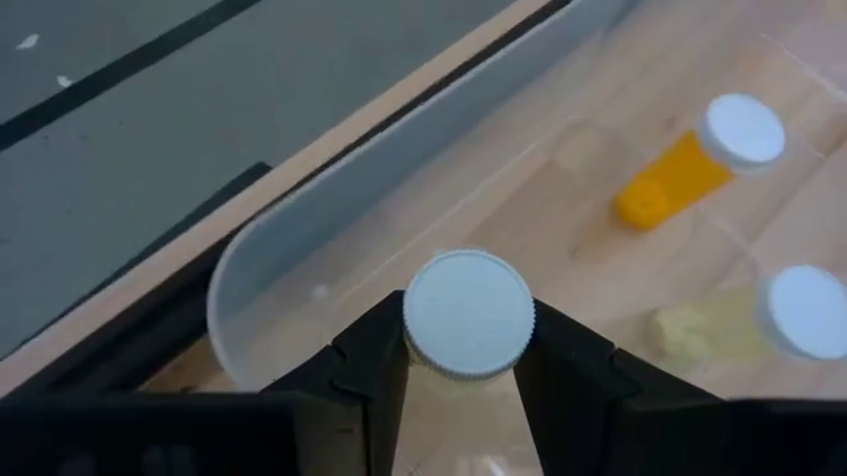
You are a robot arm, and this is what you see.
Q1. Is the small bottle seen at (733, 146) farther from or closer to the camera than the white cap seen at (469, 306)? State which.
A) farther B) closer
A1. A

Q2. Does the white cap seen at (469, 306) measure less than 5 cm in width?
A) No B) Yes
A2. B

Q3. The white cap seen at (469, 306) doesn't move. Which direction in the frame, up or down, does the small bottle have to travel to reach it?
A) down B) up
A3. A

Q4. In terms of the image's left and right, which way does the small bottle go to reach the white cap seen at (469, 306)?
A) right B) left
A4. B

